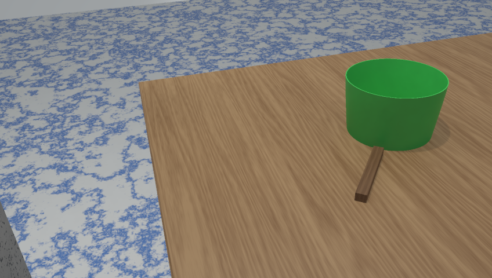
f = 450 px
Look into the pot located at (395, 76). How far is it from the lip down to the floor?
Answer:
Approx. 7.0cm.
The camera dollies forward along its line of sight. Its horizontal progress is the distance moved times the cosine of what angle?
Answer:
Approx. 31°.
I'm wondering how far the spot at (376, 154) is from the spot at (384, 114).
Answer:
Approx. 4.7cm.
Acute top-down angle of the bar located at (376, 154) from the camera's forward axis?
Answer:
Approx. 26°.
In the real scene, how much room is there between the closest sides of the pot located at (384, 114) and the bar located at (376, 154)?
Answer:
Approx. 1.0cm.
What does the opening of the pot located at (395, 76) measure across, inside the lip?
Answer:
Approx. 12.0cm.
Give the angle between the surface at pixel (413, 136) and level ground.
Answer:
Approx. 84°.
